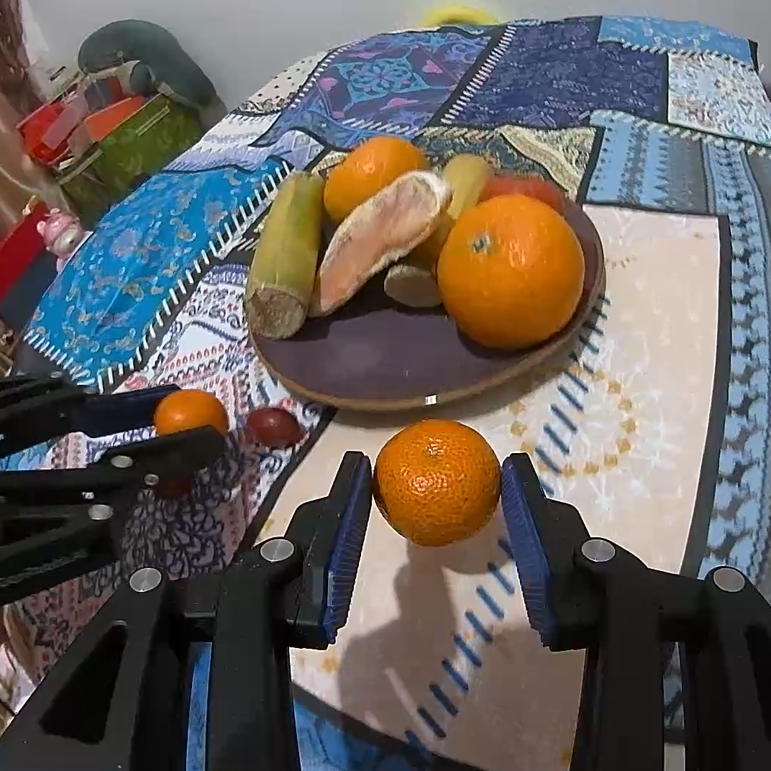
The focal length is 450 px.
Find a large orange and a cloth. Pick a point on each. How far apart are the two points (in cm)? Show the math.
Large orange: at (511, 264), depth ~ 16.0 cm
Cloth: at (703, 420), depth ~ 16.0 cm
Offset in the image plane ~ 10.3 cm
Depth offset = 16.0 - 16.0 = 0.0 cm
Straight-line distance = sqrt(offset in the image plane**2 + depth offset**2) = sqrt(10.3**2 + 0.0**2) = 10.3 cm
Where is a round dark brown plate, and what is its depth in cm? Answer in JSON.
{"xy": [375, 354], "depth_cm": 21.3}
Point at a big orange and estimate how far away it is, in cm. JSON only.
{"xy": [379, 160], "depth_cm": 22.9}
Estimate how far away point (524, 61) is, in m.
0.410
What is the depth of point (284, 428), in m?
0.196
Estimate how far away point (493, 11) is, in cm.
94.6
